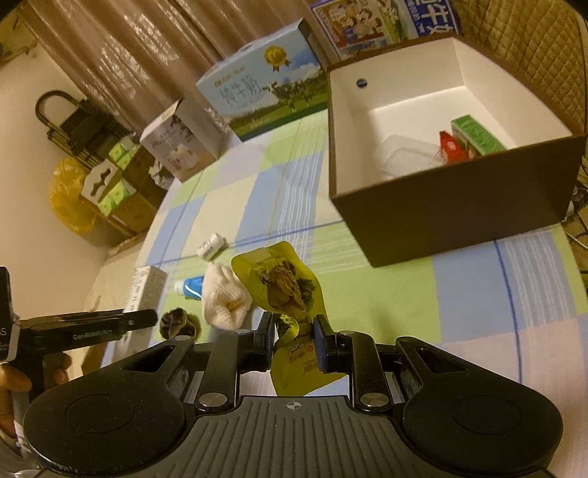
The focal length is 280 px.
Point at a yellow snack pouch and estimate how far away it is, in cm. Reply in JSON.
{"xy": [278, 281], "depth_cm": 14.1}
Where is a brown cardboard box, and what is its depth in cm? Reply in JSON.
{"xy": [409, 90], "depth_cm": 41.0}
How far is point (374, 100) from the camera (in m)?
0.441
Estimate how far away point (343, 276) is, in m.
0.312
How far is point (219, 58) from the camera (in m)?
1.189
